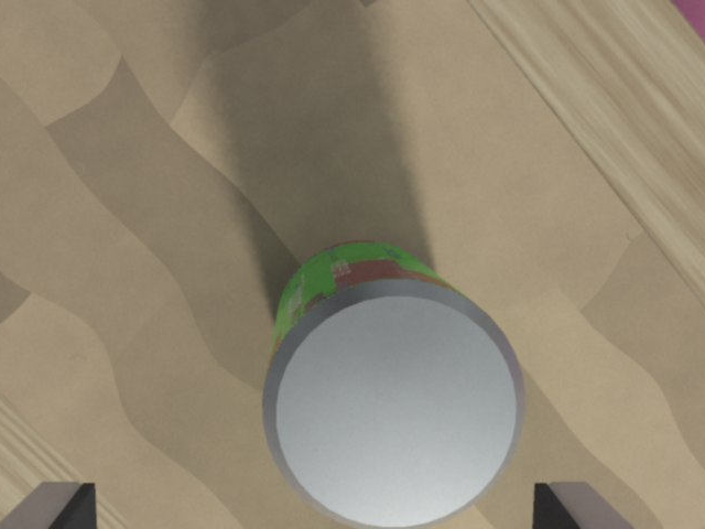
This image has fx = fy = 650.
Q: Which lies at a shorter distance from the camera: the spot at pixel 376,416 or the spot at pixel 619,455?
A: the spot at pixel 376,416
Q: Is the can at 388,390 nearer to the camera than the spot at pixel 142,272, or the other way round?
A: the can at 388,390
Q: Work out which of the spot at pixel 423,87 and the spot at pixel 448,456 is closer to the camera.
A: the spot at pixel 448,456
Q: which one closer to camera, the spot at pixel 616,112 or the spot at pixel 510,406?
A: the spot at pixel 510,406
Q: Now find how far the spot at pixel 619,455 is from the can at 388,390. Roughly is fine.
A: 18 cm
